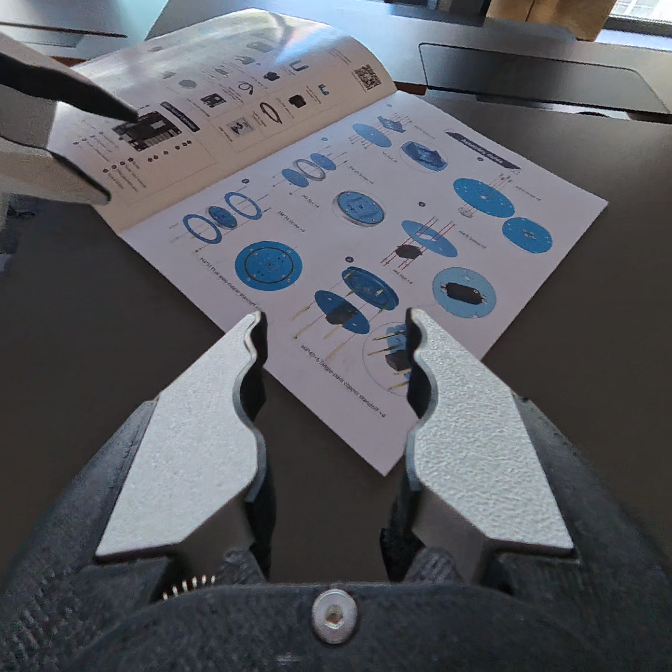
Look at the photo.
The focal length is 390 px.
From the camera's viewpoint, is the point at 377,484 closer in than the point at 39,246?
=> yes
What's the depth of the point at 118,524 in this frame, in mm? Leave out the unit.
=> 65
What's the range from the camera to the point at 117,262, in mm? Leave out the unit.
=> 228
